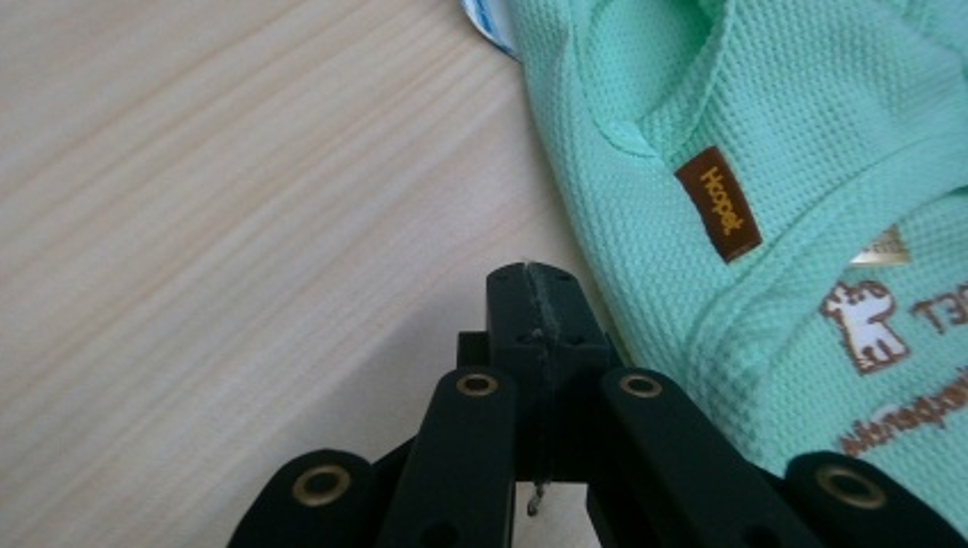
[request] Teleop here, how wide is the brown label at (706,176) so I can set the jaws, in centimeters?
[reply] Best guess: 1.2cm.
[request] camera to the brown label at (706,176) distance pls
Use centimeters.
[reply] That's 14.5cm.
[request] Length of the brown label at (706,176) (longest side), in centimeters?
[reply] I'd put the brown label at (706,176) at 3.1cm.
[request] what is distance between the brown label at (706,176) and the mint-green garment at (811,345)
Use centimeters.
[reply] That's roughly 5.4cm.
